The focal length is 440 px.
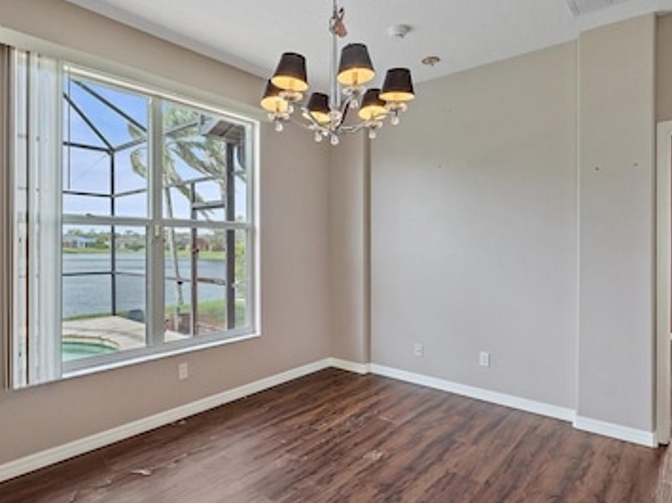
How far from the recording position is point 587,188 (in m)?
3.34

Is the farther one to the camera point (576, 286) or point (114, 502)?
point (576, 286)

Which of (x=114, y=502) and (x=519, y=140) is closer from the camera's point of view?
(x=114, y=502)

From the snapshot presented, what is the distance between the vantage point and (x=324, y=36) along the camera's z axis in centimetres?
331

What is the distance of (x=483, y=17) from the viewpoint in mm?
3099

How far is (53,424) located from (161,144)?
208 cm

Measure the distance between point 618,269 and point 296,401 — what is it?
8.93 ft

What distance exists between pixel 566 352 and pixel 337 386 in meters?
2.01

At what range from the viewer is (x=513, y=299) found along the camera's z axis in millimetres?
3810

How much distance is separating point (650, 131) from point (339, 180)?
2.72 meters

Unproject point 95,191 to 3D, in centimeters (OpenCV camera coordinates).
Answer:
(-170, -42, 301)

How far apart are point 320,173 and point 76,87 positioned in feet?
8.02

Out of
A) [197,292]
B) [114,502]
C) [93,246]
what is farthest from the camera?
[197,292]

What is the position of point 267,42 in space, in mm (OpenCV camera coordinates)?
(-555, -1669, 3436)

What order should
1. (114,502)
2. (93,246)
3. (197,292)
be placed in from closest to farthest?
(114,502)
(93,246)
(197,292)

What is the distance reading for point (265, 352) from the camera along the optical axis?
164 inches

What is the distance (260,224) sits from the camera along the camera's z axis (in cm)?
409

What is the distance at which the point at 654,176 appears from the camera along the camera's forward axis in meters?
3.09

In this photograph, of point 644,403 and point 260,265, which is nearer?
point 644,403

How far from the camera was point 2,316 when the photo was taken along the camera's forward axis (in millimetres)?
2507

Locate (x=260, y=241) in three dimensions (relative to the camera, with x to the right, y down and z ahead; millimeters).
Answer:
(-728, -106, 4101)

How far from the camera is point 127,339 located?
3.23m

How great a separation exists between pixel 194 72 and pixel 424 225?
2.49m
